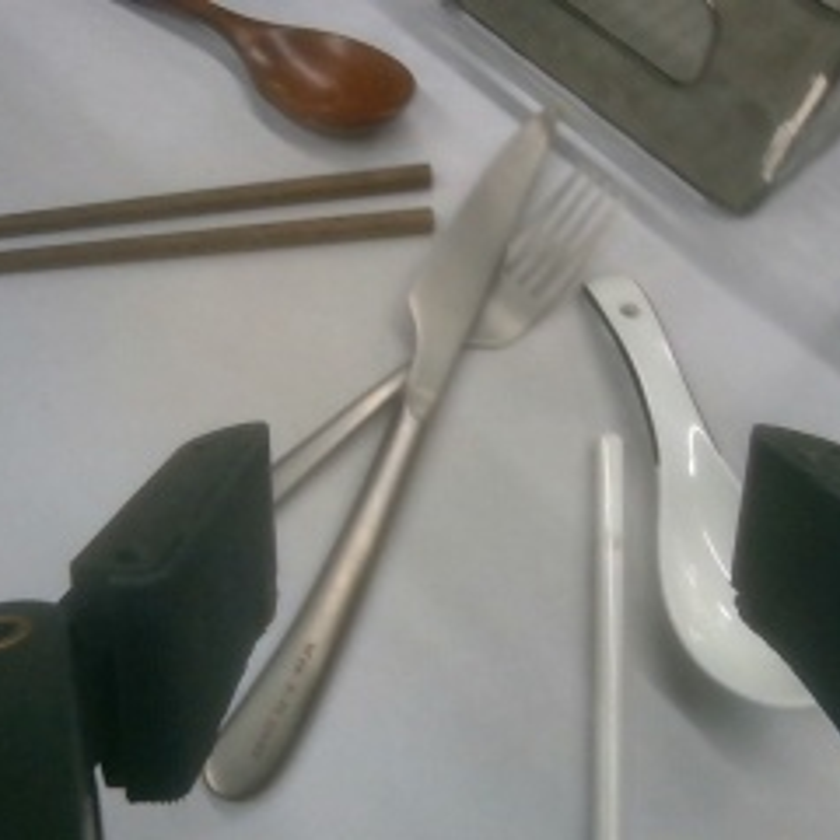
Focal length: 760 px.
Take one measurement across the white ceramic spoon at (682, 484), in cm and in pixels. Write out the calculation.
Real span ~ 12.7 cm
Opposite edges: (613, 277), (755, 702)
Span in the image = sqrt((755 - 613)**2 + (702 - 277)**2) = 448 px
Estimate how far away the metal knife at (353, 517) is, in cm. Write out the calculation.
Real span ~ 21.5 cm
Opposite edges: (233, 797), (525, 122)
Span in the image = sqrt((525 - 233)**2 + (797 - 122)**2) = 735 px
Distance = focal length * real span / span in the image = 760 * 21.5 / 735 = 22.2 cm
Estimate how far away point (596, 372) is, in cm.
23.0
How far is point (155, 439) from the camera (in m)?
0.215
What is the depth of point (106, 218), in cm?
24.4
